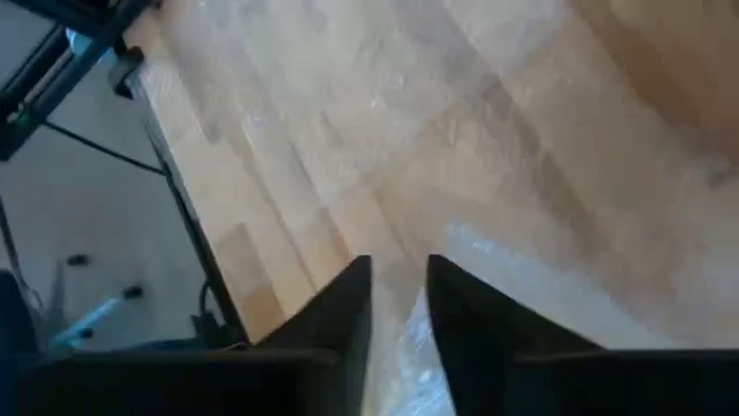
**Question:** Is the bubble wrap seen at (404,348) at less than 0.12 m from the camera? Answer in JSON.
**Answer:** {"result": false}

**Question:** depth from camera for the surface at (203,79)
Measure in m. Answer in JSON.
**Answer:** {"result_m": 0.409}

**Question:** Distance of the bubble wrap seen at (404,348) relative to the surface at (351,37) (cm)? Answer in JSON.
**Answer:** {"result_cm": 27.7}

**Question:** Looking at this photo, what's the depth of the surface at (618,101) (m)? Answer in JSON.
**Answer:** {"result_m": 0.259}

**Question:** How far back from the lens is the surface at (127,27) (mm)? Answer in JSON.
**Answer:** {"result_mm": 462}

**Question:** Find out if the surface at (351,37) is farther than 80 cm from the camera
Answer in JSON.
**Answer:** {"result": false}

